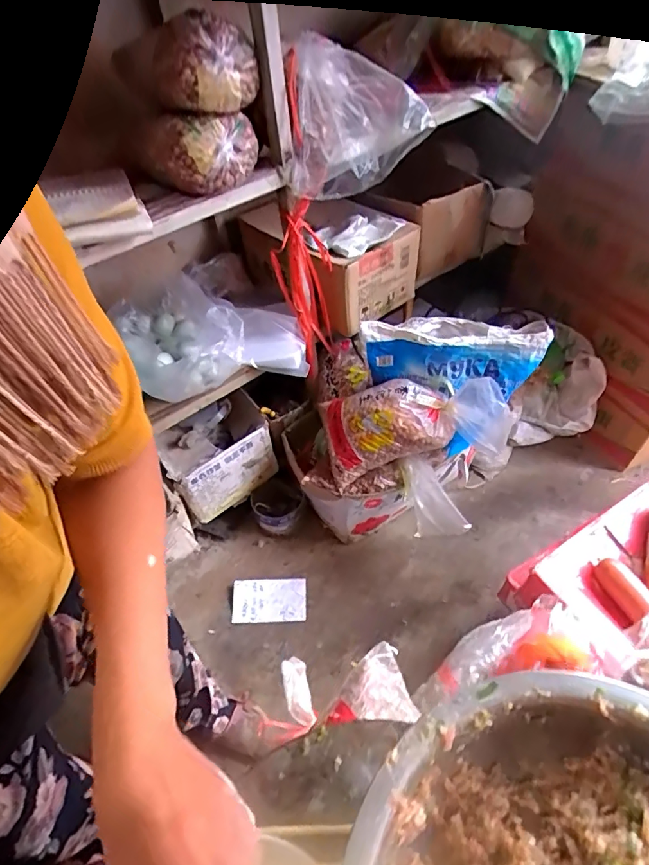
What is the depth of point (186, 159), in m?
0.700
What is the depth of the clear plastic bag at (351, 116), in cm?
79.3
